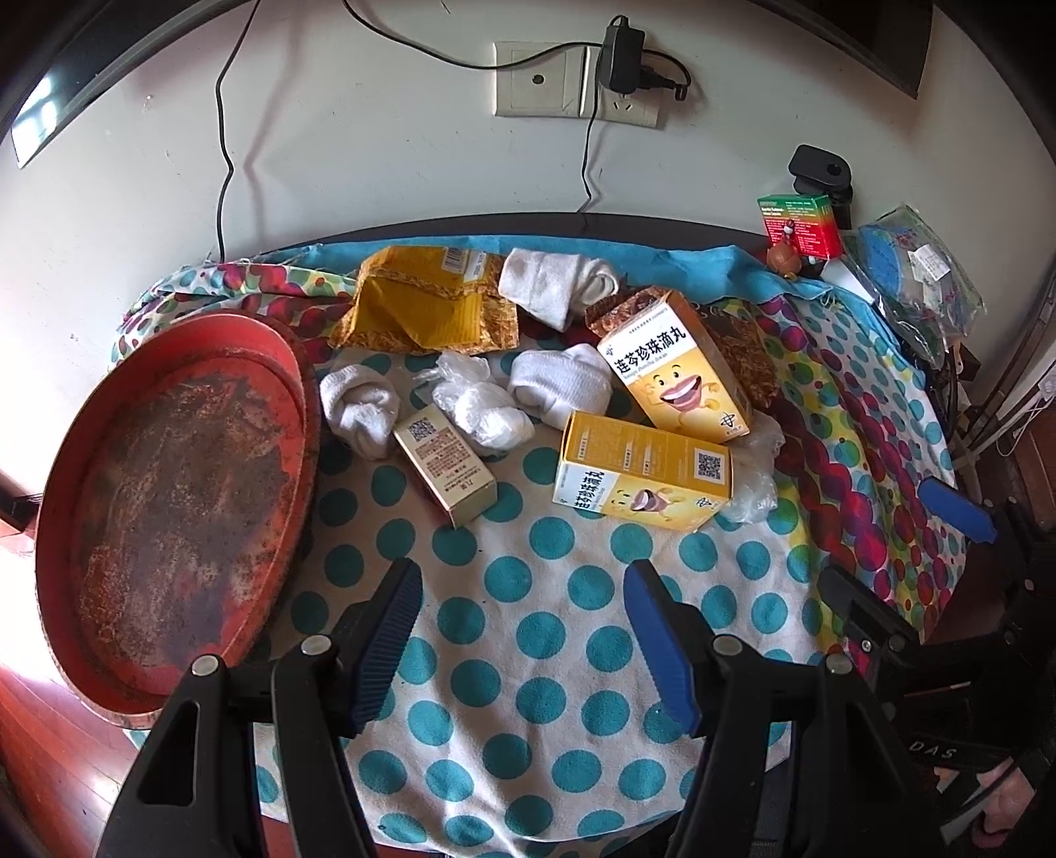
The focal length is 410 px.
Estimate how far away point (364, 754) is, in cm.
15.0
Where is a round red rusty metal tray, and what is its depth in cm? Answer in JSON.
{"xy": [177, 495], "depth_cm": 21.3}
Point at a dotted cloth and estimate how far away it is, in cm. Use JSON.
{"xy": [522, 731], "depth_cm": 16.3}
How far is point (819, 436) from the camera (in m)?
0.254
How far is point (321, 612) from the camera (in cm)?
18.7
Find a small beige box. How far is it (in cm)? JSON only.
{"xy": [453, 472], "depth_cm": 20.0}
